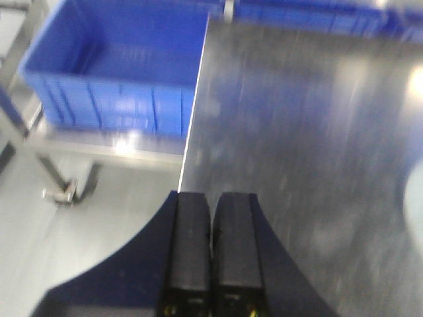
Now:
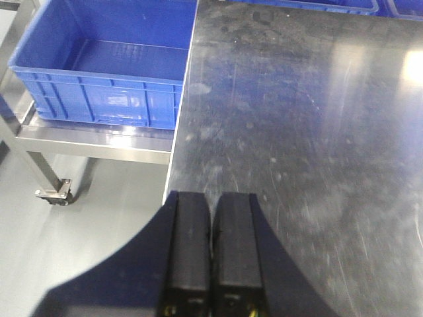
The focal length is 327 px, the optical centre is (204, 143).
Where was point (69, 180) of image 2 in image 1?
[75, 182]
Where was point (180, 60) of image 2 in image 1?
[187, 65]
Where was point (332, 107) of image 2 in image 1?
[340, 125]
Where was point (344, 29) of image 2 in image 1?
[353, 45]
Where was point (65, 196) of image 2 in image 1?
[70, 196]
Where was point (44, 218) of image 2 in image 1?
[50, 217]
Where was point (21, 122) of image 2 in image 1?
[29, 125]
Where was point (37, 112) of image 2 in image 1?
[44, 116]
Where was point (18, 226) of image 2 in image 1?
[23, 226]
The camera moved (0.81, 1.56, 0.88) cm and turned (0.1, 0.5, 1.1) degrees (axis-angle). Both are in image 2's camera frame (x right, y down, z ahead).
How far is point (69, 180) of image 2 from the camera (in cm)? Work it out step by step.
In image 1: (75, 182)
Lens distortion: small
Corrected for the turn = (75, 182) rotated by (-0.1, -0.5, -1.1) degrees = (72, 185)
Parallax in y = 185 - 180 = 5 px, too small to triangulate
Estimated depth: about 108.9 cm
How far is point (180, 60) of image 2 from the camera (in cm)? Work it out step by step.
In image 1: (187, 65)
Lens distortion: small
Corrected for the turn = (187, 65) rotated by (-0.1, -0.5, -1.1) degrees = (183, 66)
Parallax in y = 66 - 60 = 6 px, too small to triangulate
Estimated depth: about 95.9 cm
